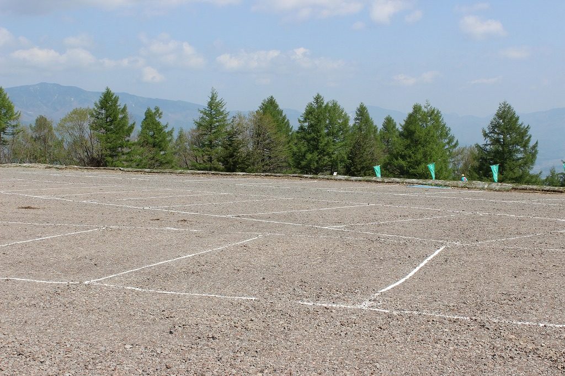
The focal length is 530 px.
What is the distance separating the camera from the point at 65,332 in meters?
4.67

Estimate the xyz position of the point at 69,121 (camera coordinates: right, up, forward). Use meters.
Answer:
(-22.22, 6.99, 54.91)

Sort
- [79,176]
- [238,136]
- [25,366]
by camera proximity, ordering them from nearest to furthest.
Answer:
[25,366] → [79,176] → [238,136]

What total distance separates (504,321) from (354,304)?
1445mm

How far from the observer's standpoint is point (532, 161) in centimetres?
5097

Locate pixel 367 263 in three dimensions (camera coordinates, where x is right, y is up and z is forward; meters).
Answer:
(1.18, -1.05, 7.35)

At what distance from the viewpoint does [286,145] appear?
62312 mm

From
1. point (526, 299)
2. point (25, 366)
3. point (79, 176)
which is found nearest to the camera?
point (25, 366)

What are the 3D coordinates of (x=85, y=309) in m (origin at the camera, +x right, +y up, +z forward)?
(-1.97, -1.22, 5.27)

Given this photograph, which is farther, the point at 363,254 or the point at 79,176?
the point at 79,176

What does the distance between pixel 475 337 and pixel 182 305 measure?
9.35 feet

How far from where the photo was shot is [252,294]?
585 centimetres

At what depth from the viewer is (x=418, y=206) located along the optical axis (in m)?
13.6

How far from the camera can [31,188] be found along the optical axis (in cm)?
1745

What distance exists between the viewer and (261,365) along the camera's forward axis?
4.07 m

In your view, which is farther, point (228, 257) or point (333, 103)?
point (333, 103)

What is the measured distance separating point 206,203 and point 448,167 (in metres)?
52.2

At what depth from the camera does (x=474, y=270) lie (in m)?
6.93

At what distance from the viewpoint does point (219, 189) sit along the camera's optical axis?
695 inches

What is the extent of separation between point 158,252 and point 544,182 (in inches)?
1954

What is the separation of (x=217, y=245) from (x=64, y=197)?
8353mm

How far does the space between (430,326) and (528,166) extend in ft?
169

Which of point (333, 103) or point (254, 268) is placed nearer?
point (254, 268)
